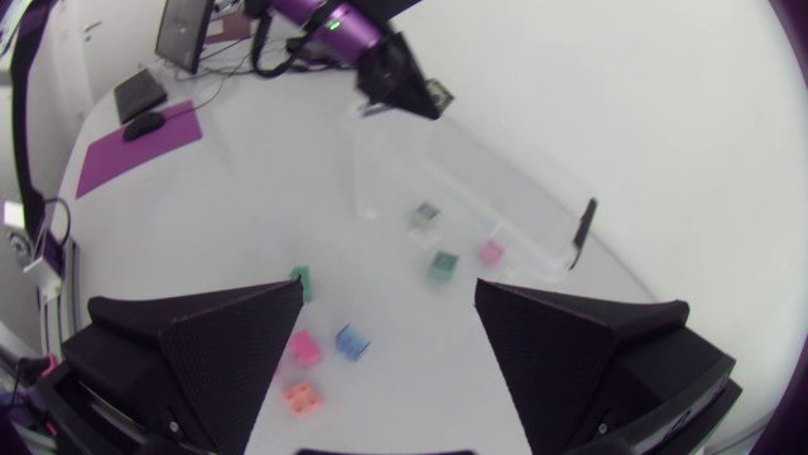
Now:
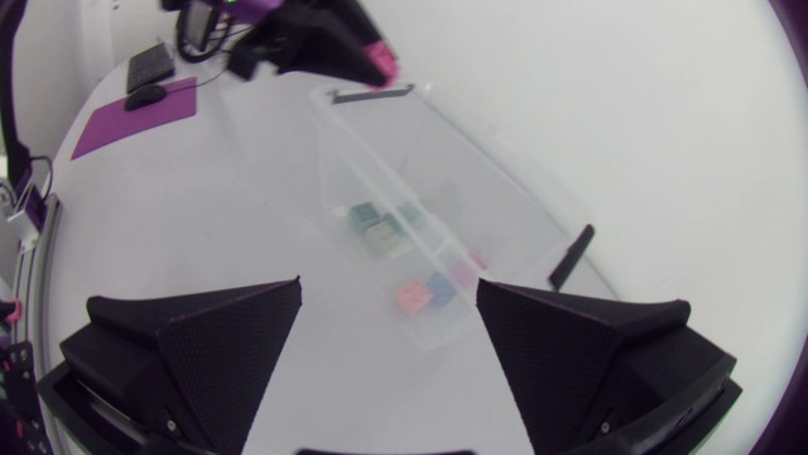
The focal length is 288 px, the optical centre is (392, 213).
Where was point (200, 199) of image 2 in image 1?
[231, 219]
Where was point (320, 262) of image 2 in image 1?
[364, 262]
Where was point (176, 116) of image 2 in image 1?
[182, 142]
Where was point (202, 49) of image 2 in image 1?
[194, 71]
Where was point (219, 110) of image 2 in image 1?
[225, 131]
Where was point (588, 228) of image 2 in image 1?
[592, 201]
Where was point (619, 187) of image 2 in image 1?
[607, 163]
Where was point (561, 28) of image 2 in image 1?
[543, 25]
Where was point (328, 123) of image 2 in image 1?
[374, 137]
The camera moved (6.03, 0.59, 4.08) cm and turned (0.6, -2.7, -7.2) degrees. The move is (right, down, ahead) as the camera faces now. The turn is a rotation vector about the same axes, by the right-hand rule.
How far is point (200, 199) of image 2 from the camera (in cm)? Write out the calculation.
In image 1: (231, 219)
Lens distortion: too large to triangulate
Depth ≈ 35.4 cm
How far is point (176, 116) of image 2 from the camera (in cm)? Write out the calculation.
In image 1: (182, 142)
Lens distortion: too large to triangulate
Depth ≈ 46.7 cm
